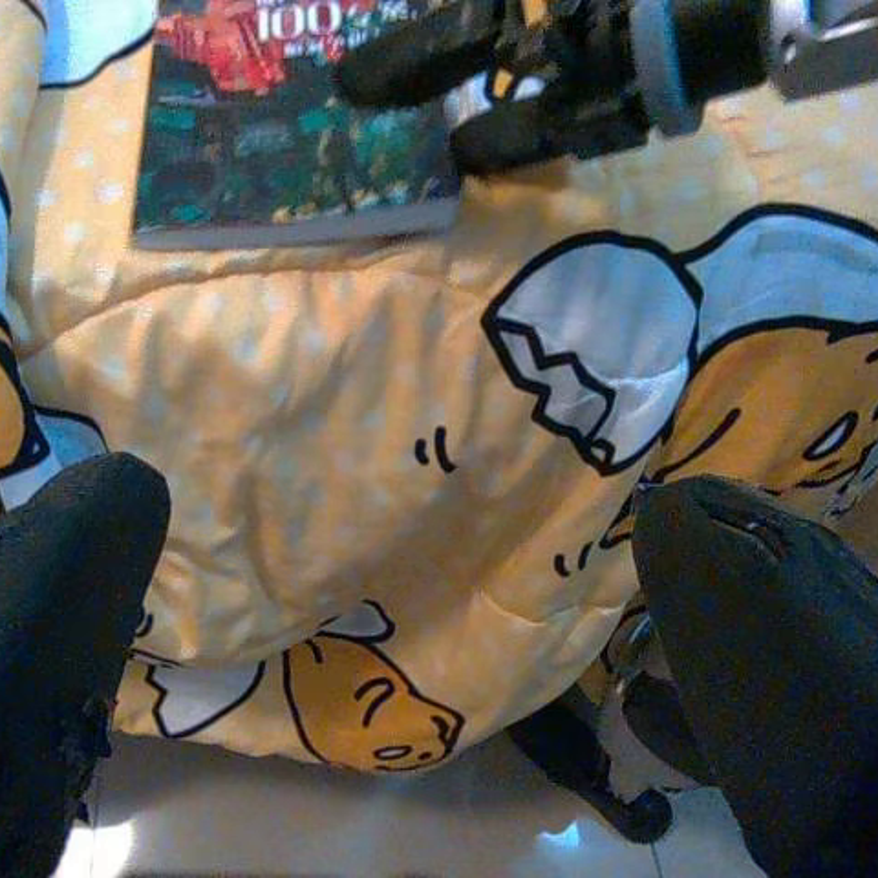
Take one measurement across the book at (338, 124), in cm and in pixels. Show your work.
Actual size ≈ 14.2 cm
Edges: (145, 124), (445, 124)
Size in the image = 445 - 145 = 300 px
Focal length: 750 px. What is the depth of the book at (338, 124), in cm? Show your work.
Depth = focal length * actual size / size in the image = 750 * 14.2 / 300 = 35.5 cm
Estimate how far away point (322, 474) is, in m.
0.370
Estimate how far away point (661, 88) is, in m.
0.240
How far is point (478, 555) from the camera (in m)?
0.440
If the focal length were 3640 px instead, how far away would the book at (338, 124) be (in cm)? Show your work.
Depth = focal length * actual size / size in the image = 3640 * 14.2 / 300 = 172.3 cm
